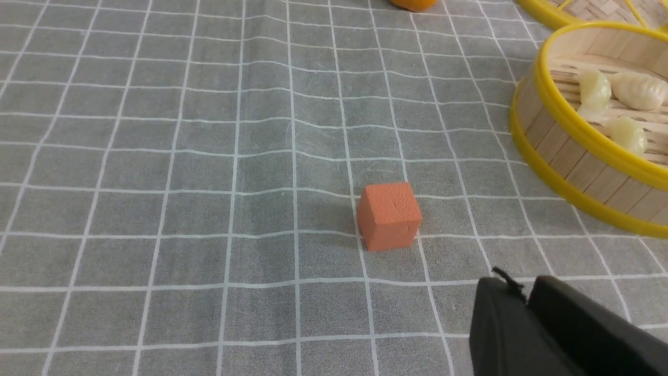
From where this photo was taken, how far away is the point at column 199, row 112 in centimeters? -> Approx. 41.2 centimeters
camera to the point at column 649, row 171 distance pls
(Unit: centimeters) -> Approx. 35.3 centimeters
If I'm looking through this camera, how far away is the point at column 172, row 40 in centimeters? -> Approx. 46.8 centimeters
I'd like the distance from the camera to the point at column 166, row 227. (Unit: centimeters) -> Approx. 33.5 centimeters
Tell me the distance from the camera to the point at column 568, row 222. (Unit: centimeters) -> Approx. 38.9 centimeters
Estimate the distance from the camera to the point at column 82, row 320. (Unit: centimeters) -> Approx. 28.8 centimeters
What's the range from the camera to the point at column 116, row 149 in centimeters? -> Approx. 37.3 centimeters
